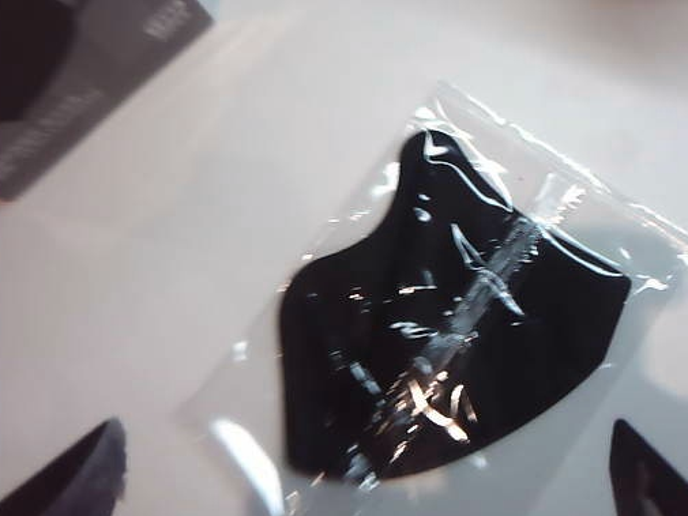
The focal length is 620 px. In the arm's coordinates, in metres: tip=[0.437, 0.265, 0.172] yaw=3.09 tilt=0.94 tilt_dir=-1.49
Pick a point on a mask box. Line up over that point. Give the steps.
Mask box: at (86, 11)
Going straight down, the gripper lands at: (463, 437)
Offset right in the picture: about -0.137 m
Offset up in the picture: about 0.148 m
Picture right, in the arm's axes = (cos(yaw), sin(yaw)) = (cos(3.09), sin(3.09)) = (-0.999, 0.052)
Picture up, in the arm's axes = (-sin(yaw), cos(yaw)) = (-0.052, -0.999)
Move = offset right * picture right + offset up * picture up = -0.137 * (-0.999, 0.052) + 0.148 * (-0.052, -0.999) = (0.129, -0.155) m
Goal = tip + move = (0.437, 0.265) + (0.129, -0.155) = (0.566, 0.110) m
Distance to move = sqrt(0.129^2 + (-0.155)^2) = 0.202 m
Lined up before the move (within 0.02 m)? 0.202 >= 0.02, so no
